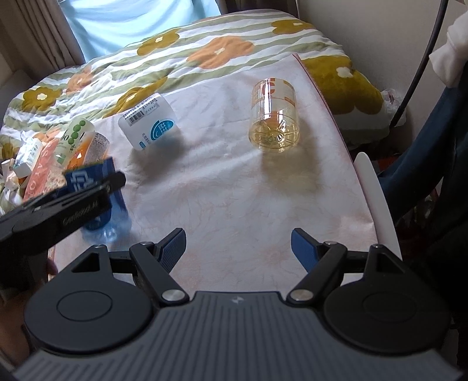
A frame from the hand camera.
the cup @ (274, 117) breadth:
5.4 cm
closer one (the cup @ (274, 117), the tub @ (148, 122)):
the cup
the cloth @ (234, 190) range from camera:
25.0 cm
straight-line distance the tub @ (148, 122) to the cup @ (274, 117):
17.0 cm
